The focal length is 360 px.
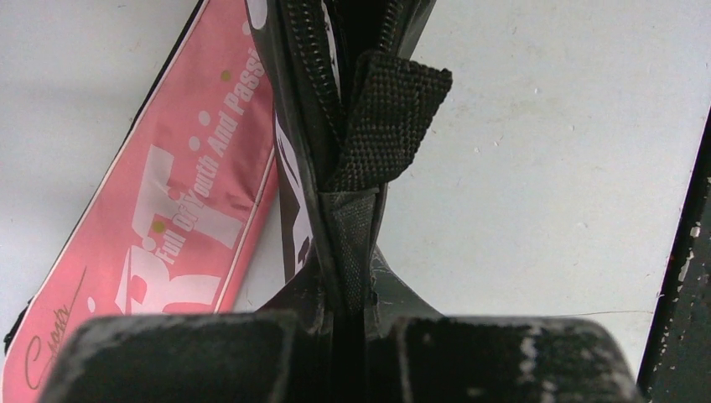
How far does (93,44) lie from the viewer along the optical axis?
354 mm

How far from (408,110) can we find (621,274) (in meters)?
0.244

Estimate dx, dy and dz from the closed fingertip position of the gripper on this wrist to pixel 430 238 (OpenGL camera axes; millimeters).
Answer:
(58, -10, -125)

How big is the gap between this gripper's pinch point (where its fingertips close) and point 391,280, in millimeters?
53

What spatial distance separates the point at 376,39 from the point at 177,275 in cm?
32.0

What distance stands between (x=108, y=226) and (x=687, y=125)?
18.39 inches

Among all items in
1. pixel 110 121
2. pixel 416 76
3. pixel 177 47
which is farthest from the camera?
pixel 110 121

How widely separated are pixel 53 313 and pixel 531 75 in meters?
0.523

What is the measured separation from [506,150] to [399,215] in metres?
0.090

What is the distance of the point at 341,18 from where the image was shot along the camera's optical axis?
80 millimetres

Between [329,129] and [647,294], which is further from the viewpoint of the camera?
[647,294]

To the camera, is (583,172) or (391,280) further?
(583,172)

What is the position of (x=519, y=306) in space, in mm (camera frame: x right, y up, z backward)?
(117, -76, -261)

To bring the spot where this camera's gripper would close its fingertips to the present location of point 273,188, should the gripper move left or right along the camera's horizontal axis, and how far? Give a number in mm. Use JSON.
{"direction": "left", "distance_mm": 69}

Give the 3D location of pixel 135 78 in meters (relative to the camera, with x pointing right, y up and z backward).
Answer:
(-0.214, 0.119, -0.343)

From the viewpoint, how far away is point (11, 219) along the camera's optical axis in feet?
1.421

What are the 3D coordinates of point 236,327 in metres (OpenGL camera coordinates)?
(-0.011, -0.012, -0.033)

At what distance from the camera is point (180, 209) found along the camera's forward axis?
317mm

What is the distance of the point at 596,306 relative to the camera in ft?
0.801

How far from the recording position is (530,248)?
25.3 centimetres

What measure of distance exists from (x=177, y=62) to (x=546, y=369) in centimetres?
34.3

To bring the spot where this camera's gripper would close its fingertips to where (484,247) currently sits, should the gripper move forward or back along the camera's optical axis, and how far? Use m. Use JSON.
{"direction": "forward", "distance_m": 0.113}

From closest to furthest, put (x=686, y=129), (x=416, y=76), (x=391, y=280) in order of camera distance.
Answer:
1. (x=416, y=76)
2. (x=391, y=280)
3. (x=686, y=129)

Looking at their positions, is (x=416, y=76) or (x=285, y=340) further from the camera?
(x=416, y=76)

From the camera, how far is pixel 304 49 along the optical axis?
0.073 metres

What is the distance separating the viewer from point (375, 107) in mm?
69

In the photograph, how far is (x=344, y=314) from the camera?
0.243 feet
